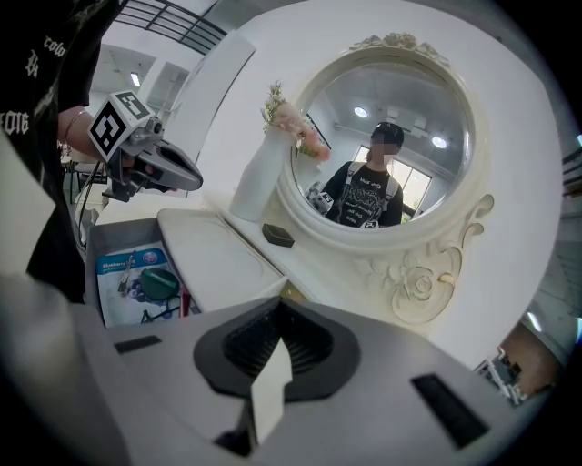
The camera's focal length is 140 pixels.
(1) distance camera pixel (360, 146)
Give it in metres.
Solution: Approximately 3.494 metres.
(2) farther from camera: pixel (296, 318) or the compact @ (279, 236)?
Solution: That's the compact @ (279, 236).
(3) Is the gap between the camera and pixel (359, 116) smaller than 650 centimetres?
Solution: yes
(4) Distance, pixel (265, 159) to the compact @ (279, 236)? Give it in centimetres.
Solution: Best guess: 18.1 centimetres.
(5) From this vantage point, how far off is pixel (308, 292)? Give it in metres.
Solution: It's 0.209 metres away.
